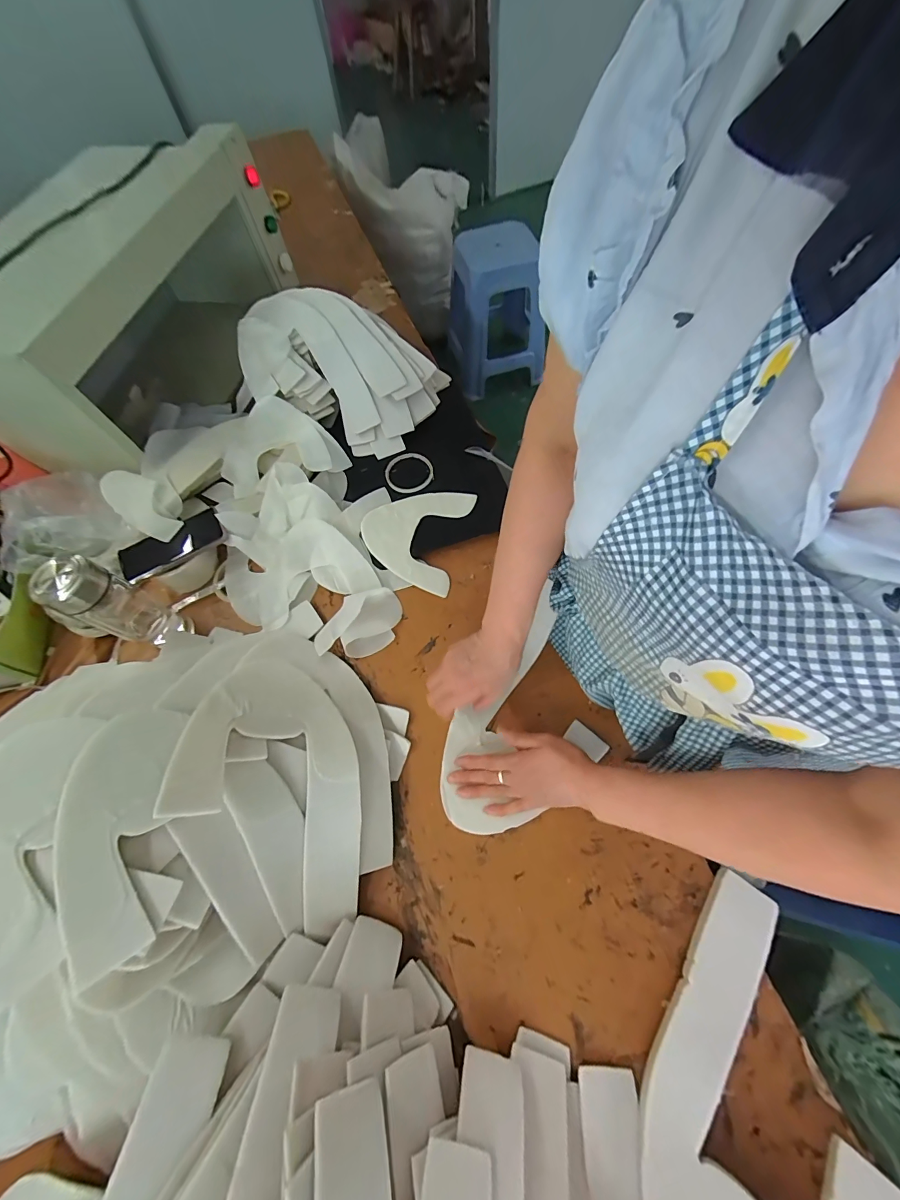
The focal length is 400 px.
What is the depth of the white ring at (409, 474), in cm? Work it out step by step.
Endpoints: (384, 474), (434, 474)
Real size ≈ 9.1 cm
Size in pixels = 434 - 384 = 50 px
Depth = focal length · real size / size in pixels = 400 · 9.1 / 50 = 72.8 cm
